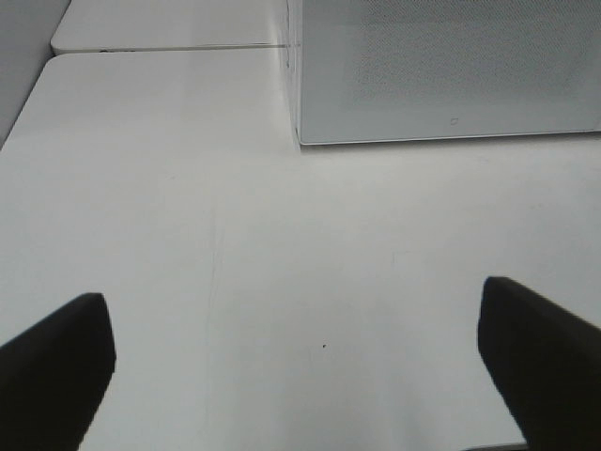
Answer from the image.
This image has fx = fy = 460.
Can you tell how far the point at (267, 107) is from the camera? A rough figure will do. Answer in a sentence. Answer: The distance between the lens and the point at (267, 107) is 24 in.
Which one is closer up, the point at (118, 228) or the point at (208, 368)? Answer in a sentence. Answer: Comparing the point at (118, 228) with the point at (208, 368), the nearer to the camera is the point at (208, 368).
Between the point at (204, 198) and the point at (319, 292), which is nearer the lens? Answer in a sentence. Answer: When the point at (319, 292) and the point at (204, 198) are compared by distance to the camera, the closer is the point at (319, 292).
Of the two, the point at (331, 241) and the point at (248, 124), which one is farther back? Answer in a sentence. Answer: When the point at (331, 241) and the point at (248, 124) are compared by camera distance, the farther is the point at (248, 124).
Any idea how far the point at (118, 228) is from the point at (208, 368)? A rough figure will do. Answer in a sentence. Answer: The 3D distance between the point at (118, 228) and the point at (208, 368) comes to 7 in.
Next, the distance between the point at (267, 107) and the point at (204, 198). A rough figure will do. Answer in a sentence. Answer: Between the point at (267, 107) and the point at (204, 198), the distance is 7 in.
